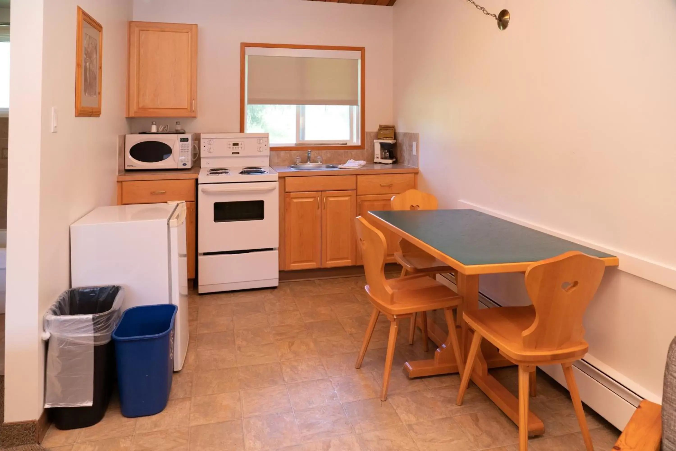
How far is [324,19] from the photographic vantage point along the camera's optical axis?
15.1 ft

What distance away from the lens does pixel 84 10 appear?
2.68 metres

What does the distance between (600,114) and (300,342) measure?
6.50 feet

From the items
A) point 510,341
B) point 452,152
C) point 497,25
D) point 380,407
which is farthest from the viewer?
point 452,152

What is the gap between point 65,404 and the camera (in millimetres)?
2107

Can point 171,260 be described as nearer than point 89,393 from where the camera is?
No

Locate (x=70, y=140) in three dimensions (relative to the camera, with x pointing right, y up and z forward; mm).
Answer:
(-1271, 405, 2436)

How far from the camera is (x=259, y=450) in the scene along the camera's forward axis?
6.60ft

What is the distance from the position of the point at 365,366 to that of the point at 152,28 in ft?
9.82

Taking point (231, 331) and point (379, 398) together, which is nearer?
point (379, 398)

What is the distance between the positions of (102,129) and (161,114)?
90 centimetres

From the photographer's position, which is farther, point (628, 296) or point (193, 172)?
point (193, 172)

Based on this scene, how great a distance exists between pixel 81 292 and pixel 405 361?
168 centimetres

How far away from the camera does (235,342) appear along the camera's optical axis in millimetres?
3039

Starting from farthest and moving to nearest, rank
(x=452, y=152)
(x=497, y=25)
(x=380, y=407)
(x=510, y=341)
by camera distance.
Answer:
(x=452, y=152) → (x=497, y=25) → (x=380, y=407) → (x=510, y=341)

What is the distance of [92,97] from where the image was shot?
9.25 feet

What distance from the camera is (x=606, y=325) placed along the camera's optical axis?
86.9 inches

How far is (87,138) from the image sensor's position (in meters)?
2.79

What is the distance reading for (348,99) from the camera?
15.7 ft

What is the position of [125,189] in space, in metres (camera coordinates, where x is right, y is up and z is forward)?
(-1.54, 0.26, 3.71)

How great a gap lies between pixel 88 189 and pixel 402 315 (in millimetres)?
1827

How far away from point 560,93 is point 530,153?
14.5 inches

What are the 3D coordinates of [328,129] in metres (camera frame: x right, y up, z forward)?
(-0.09, 0.90, 4.82)
